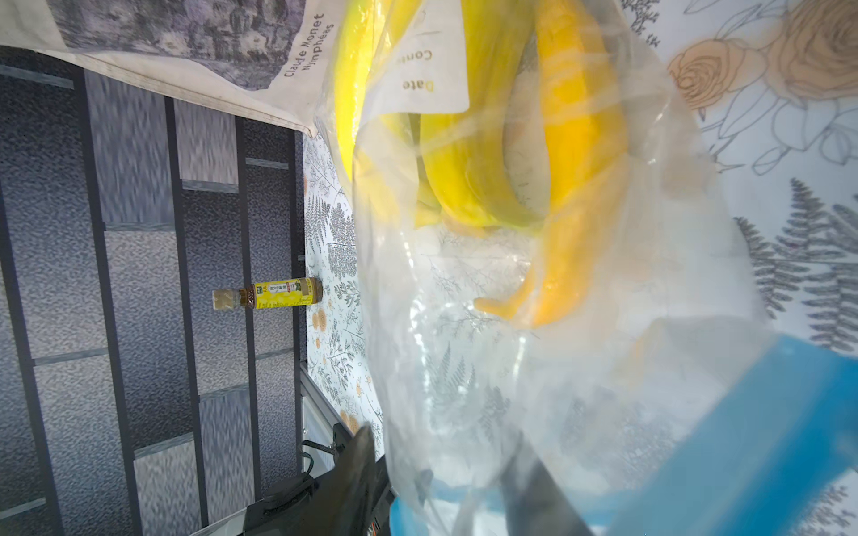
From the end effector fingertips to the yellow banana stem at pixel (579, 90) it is 0.149 meters.
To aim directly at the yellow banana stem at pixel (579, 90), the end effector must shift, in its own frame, up.
